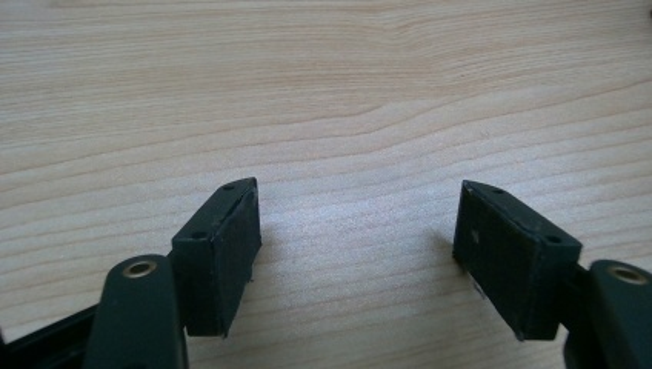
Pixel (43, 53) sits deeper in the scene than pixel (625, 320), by 10.0 centimetres.
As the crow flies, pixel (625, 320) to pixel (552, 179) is 8.2 centimetres.
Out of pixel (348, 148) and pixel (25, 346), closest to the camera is pixel (25, 346).
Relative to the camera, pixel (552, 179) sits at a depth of 11.9 centimetres.
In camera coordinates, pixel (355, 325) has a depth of 9.5 centimetres.
